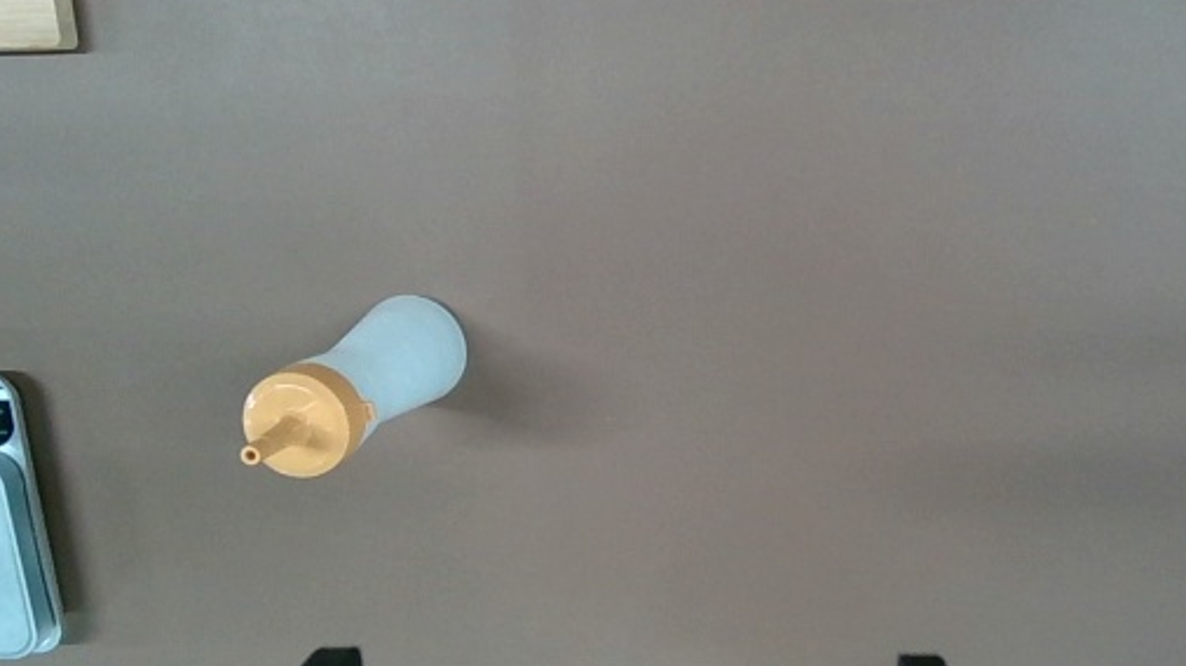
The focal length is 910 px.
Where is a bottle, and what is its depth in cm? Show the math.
Location: (401, 357)
Opposite edges: (325, 353), (374, 427)
Apparent size = √((374 - 325)² + (427 - 353)²) = 89 px
Actual size ≈ 4.6 cm
Distance from the camera = focal length × actual size / apparent size = 910 × 4.6 / 89 = 47.0 cm
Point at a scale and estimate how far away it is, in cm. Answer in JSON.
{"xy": [1, 599], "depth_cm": 60.5}
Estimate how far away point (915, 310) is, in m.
0.560
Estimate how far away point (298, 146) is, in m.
0.559
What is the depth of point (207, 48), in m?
0.548
